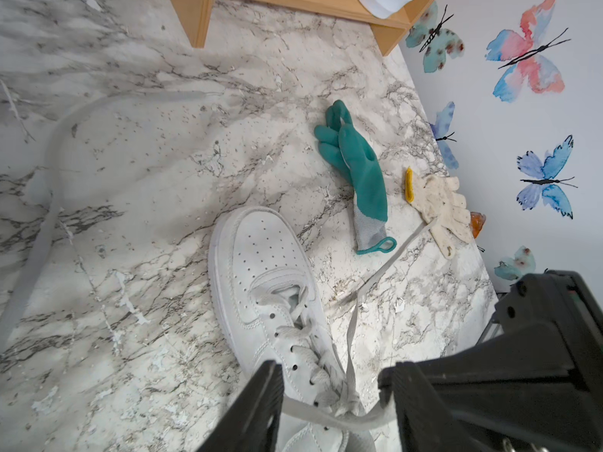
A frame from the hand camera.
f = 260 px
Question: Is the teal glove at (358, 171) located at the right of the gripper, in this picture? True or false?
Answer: True

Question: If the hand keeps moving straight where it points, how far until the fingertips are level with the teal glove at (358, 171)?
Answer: 27.6 cm

